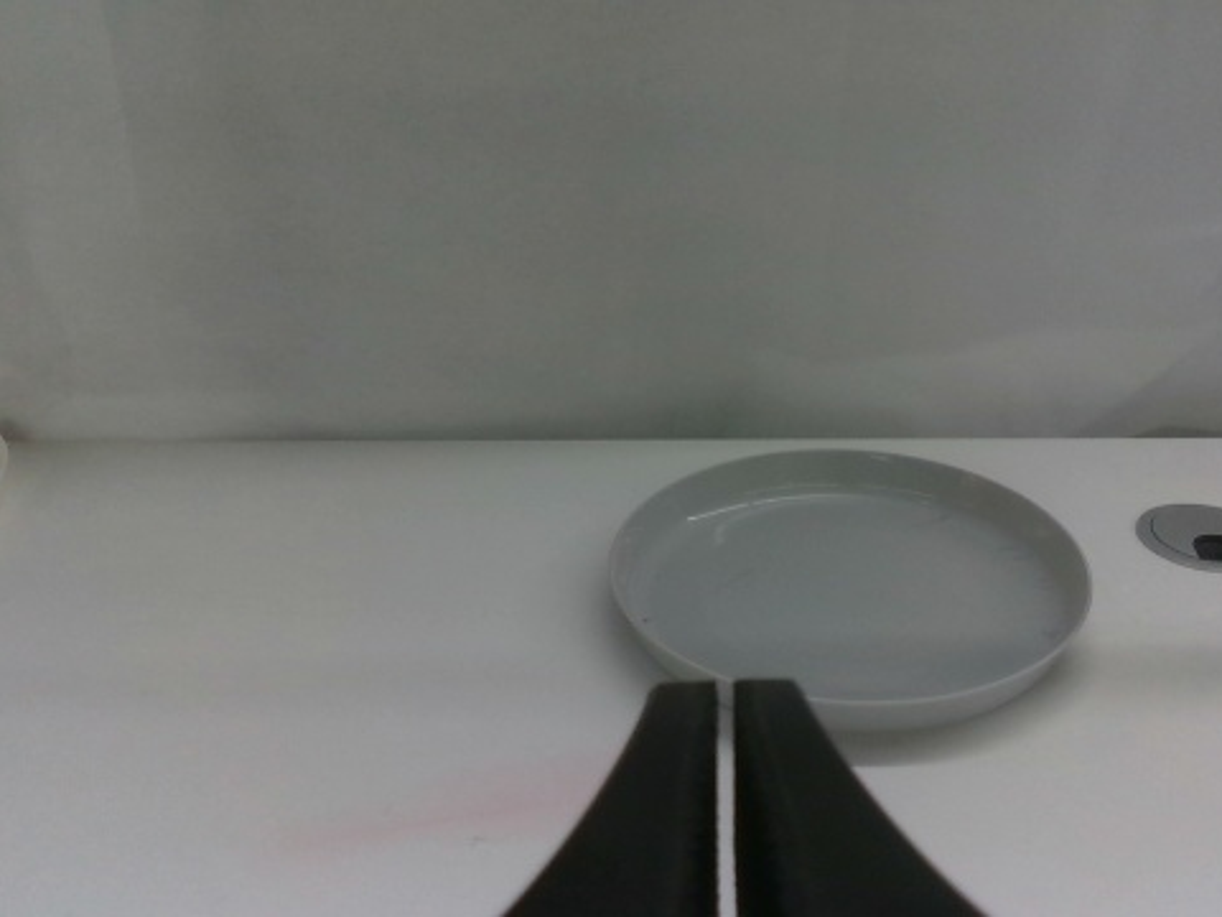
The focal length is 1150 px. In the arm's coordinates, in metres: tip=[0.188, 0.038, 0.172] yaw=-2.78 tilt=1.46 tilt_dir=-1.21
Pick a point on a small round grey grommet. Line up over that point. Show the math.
Small round grey grommet: pixel (1205, 533)
Going straight down, the gripper lands: below the picture
Error right in the picture ≈ 0.225 m
Error up in the picture ≈ 0.345 m
Picture right, in the arm's axes = (cos(yaw), sin(yaw)) = (cos(-2.78), sin(-2.78)) = (-0.935, -0.354)
Picture up, in the arm's axes = (-sin(yaw), cos(yaw)) = (0.354, -0.935)
Move = error right · picture right + error up · picture up = 0.225 · (-0.935, -0.354) + 0.345 · (0.354, -0.935) = (-0.088, -0.402) m
Goal = tip + move = (0.188, 0.038) + (-0.088, -0.402) = (0.100, -0.364) m
Length of the move = √((-0.088)² + (-0.402)²) = 0.412 m
Already lined up (within 0.02 m)? 0.412 ≥ 0.02, so no
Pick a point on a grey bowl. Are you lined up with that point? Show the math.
Grey bowl: pixel (854, 587)
Going straight down, the gripper lands: below the picture
Error right in the picture ≈ 0.065 m
Error up in the picture ≈ 0.297 m
Picture right, in the arm's axes = (cos(yaw), sin(yaw)) = (cos(-2.78), sin(-2.78)) = (-0.935, -0.354)
Picture up, in the arm's axes = (-sin(yaw), cos(yaw)) = (0.354, -0.935)
Move = error right · picture right + error up · picture up = 0.065 · (-0.935, -0.354) + 0.297 · (0.354, -0.935) = (0.044, -0.301) m
Goal = tip + move = (0.188, 0.038) + (0.044, -0.301) = (0.232, -0.263) m
Length of the move = √(0.044² + (-0.301)²) = 0.304 m
Lined up (within 0.02 m)? 0.304 ≥ 0.02, so no
